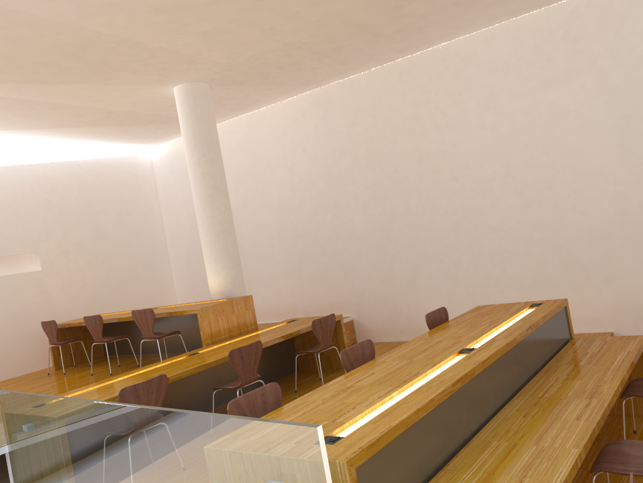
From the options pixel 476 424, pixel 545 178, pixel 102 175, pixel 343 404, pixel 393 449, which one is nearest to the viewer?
pixel 393 449

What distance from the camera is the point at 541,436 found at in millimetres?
2664

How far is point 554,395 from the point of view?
3190 mm

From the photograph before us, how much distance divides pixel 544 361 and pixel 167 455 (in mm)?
2611

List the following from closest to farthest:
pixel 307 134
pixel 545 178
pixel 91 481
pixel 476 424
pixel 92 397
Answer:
pixel 476 424 → pixel 91 481 → pixel 92 397 → pixel 545 178 → pixel 307 134

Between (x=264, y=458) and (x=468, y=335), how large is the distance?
207cm

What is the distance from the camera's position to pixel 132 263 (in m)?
9.20

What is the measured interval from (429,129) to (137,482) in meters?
5.08

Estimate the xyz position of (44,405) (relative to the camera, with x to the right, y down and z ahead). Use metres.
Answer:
(-1.72, 1.02, 3.45)

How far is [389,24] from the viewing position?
18.5 feet

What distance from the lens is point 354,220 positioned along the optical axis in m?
7.36

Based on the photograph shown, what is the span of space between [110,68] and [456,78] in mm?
3781

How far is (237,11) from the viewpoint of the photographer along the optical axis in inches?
194

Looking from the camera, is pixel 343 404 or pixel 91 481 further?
pixel 91 481

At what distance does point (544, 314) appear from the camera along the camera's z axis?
4004mm

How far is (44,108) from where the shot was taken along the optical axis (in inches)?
264

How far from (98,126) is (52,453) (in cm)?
538

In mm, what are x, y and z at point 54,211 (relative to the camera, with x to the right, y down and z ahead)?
(-3969, -444, 8291)

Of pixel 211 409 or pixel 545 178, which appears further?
pixel 545 178

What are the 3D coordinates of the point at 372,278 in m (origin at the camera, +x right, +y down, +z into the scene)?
(0.67, 0.49, 7.29)

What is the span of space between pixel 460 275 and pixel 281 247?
2.77m

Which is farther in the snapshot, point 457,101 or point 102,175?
point 102,175

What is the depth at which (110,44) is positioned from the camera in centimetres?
529
